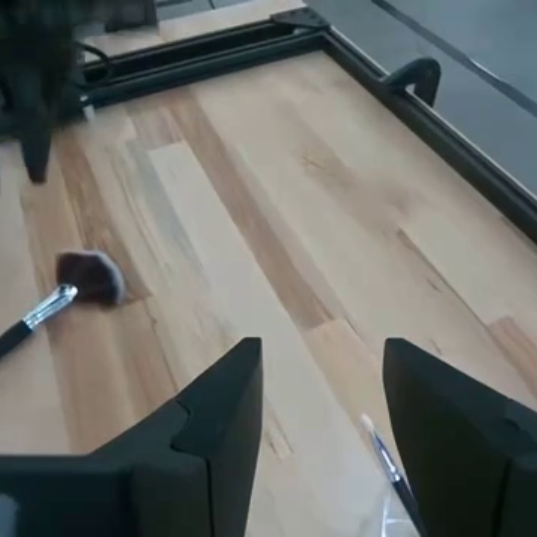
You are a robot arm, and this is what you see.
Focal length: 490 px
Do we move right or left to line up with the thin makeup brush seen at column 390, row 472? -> Aligning the TCP with the thin makeup brush seen at column 390, row 472 requires a shift to the right.
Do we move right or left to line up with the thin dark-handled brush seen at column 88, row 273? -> Aligning the TCP with the thin dark-handled brush seen at column 88, row 273 requires a shift to the left.
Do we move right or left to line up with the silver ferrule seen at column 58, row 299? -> Aligning the TCP with the silver ferrule seen at column 58, row 299 requires a shift to the left.
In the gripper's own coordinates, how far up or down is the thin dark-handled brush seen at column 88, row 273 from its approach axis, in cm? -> In the gripper frame, the vertical correction needed to align with the thin dark-handled brush seen at column 88, row 273 is 9.0cm down.
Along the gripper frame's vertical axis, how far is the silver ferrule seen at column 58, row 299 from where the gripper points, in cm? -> The gripper's vertical error to the silver ferrule seen at column 58, row 299, expressed in its own frame, is 10.2cm down.
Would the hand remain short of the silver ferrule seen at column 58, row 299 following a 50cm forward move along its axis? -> no
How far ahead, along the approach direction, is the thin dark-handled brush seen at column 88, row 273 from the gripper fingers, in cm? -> For the fingertips to be even with the thin dark-handled brush seen at column 88, row 273, the arm must advance 28.4cm.
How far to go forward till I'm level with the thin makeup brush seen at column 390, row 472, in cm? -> Along the tool axis, the thin makeup brush seen at column 390, row 472 sits beyond the tool tip by 14.6cm.
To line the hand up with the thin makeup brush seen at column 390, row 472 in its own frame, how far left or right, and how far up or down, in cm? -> The alignment correction needed for the thin makeup brush seen at column 390, row 472 in the gripper frame is 6.0cm right and 17.2cm down.
